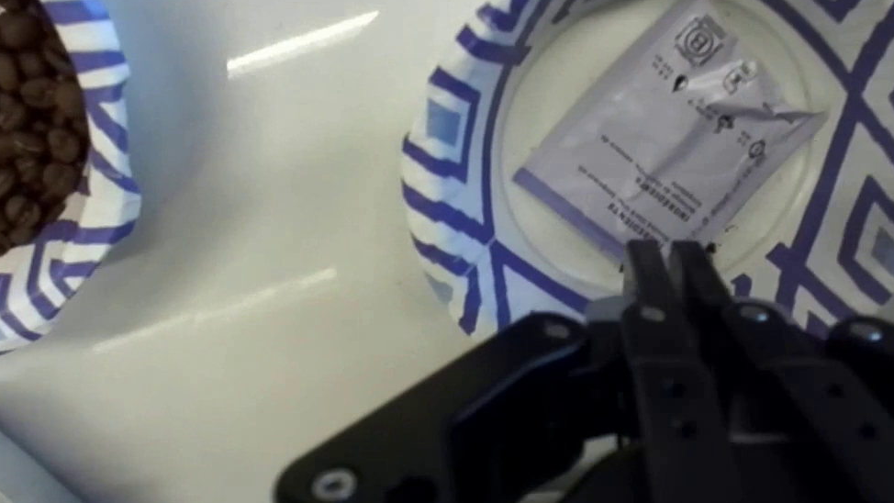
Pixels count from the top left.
Length of the straight line joining the off-white counter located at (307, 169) and the white sachet located at (651, 131)? Measure in millimeters. Answer: 106 millimeters
200 millimeters wide hole, the white sachet pass or not
Answer yes or no. Answer: yes
Who's farther from the camera here, the white sachet or the blue-patterned plate? Answer: the white sachet
